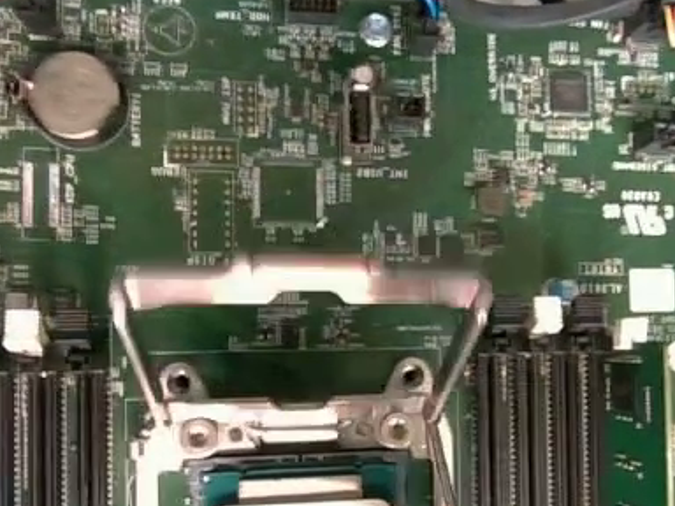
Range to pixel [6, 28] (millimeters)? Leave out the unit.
175
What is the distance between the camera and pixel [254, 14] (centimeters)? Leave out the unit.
18.0
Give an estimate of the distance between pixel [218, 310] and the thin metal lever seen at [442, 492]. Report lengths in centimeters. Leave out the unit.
7.1
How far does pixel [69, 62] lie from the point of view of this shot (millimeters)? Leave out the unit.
169
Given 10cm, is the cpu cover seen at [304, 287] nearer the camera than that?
no
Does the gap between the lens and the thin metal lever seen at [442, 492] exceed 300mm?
no
